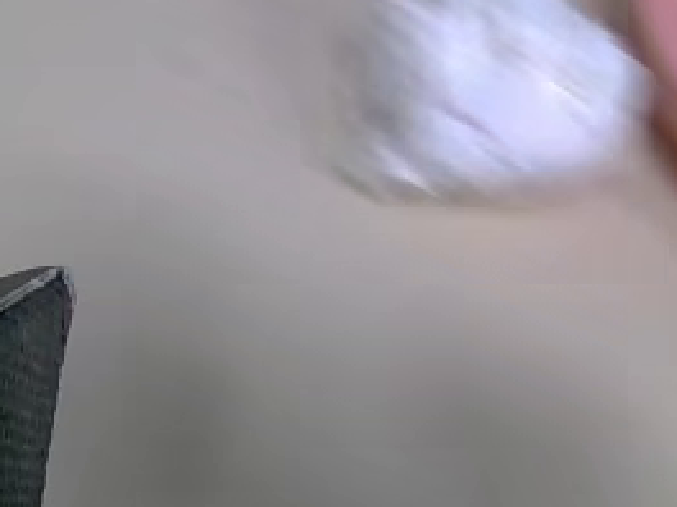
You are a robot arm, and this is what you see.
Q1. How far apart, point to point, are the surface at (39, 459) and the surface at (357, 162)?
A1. 0.135 meters.

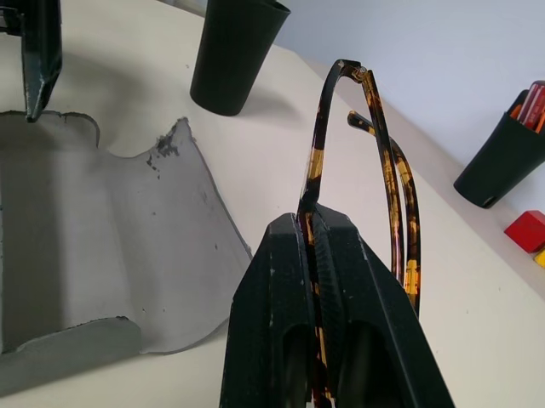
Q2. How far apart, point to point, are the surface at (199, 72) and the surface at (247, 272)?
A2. 0.320 meters.

